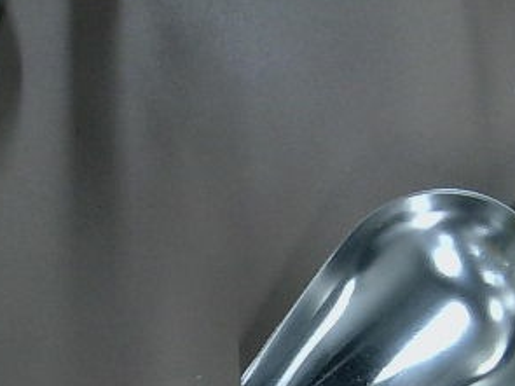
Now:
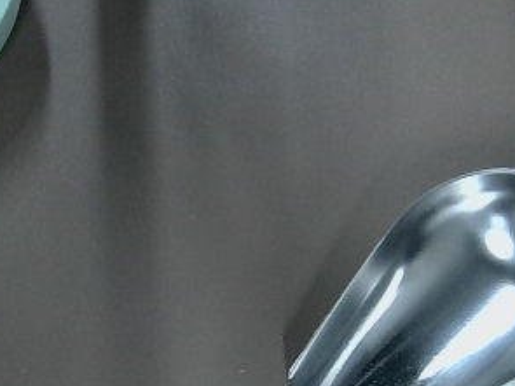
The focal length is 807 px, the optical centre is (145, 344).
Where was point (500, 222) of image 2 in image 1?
[447, 240]
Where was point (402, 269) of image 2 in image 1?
[353, 282]
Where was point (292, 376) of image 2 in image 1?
[245, 382]
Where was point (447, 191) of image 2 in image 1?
[399, 208]
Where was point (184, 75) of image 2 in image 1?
[151, 89]
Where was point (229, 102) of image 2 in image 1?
[194, 116]
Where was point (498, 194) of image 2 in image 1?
[446, 214]
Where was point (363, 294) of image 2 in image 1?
[315, 305]
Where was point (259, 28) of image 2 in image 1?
[225, 46]
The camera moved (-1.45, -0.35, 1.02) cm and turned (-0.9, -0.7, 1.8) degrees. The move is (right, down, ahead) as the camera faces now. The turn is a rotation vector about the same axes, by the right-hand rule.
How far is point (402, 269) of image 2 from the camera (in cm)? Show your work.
In image 1: (353, 282)
Lens distortion: small
Corrected for the turn = (353, 282) rotated by (0.9, 0.7, -1.8) degrees = (362, 262)
Disparity in x = 362 - 402 = -40 px
Pixels from centre = 362 - 145 = 217 px
Depth = (focal length * move right - pixels from centre * move ahead) / disparity = (807 * (-1.45) - 217 * 1.02) / (-40) = (-1170.15 - 221.34) / (-40) = -1391.49 / (-40) = 34.8 cm
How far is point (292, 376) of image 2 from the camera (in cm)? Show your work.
In image 1: (245, 382)
Lens distortion: small
Corrected for the turn = (245, 382) rotated by (0.9, 0.7, -1.8) degrees = (256, 366)
Disparity in x = 256 - 292 = -36 px
Pixels from centre = 256 - 145 = 111 px
Depth = (focal length * move right - pixels from centre * move ahead) / disparity = (807 * (-1.45) - 111 * 1.02) / (-36) = (-1170.15 - 113.22) / (-36) = -1283.37 / (-36) = 35.6 cm
